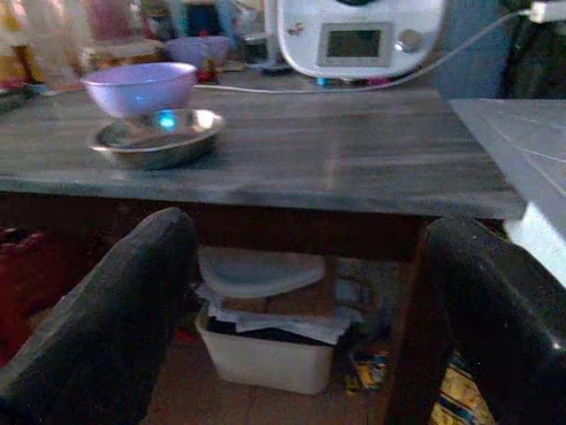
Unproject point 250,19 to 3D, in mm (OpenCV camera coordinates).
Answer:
(-78, -459, 868)

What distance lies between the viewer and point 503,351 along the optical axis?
6.6 cm

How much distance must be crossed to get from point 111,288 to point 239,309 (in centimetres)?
77.3

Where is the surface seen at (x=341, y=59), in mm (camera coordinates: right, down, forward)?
(104, -259, 626)

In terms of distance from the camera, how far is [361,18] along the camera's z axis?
0.627 m

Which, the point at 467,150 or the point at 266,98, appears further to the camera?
the point at 266,98

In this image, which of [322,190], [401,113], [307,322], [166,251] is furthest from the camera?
[307,322]

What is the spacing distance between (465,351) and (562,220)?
0.756 ft

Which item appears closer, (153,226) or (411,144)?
(153,226)

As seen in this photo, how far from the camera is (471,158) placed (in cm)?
35.4

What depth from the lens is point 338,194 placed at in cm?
31.1

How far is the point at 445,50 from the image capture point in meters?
0.622

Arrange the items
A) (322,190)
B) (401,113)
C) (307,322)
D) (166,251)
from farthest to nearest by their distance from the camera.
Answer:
(307,322) → (401,113) → (322,190) → (166,251)

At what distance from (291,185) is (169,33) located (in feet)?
2.373

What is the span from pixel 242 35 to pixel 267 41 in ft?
0.321

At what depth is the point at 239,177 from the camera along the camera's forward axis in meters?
0.351

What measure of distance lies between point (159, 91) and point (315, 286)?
0.555 m

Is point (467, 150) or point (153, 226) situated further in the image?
point (467, 150)

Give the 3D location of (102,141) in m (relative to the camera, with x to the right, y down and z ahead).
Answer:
(-0.199, -0.073, 0.394)

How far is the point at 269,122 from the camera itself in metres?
0.499

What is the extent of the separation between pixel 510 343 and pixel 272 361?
0.803 metres

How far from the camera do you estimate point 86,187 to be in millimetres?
362

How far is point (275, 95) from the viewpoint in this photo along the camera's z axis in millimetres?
637
